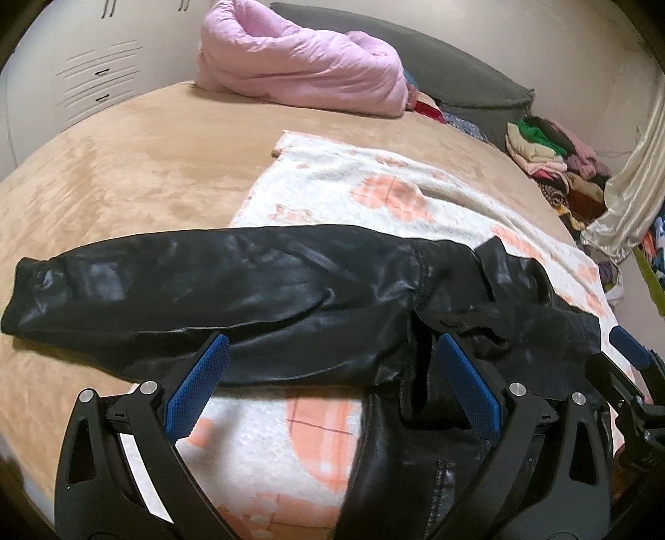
How far are the black leather jacket near (291, 303) and the white-and-orange blanket near (374, 195) from each other (metres)? Just the number. 0.250
Calculate the distance from the surface at (275, 234) to the surface at (397, 84). [metres] Just the number. 0.909
distance camera the surface at (397, 84)
[metres] Just the number. 0.785
Distance of the black leather jacket near (291, 303) from the lens (metres)? Just the number. 0.199
Find the depth of the white-and-orange blanket near (374, 195). [metres] Just the number. 0.384
I need to know: is the surface at (240, 384) nearer the camera than the surface at (369, 315) is? Write 1 for yes and 0 for no. 1
Looking at this photo, what's the depth of the surface at (289, 234) (metres)? Just the number. 0.255
What is the true 3D distance from the surface at (289, 234) to the surface at (240, 384) (metres)? Just the number. 0.153
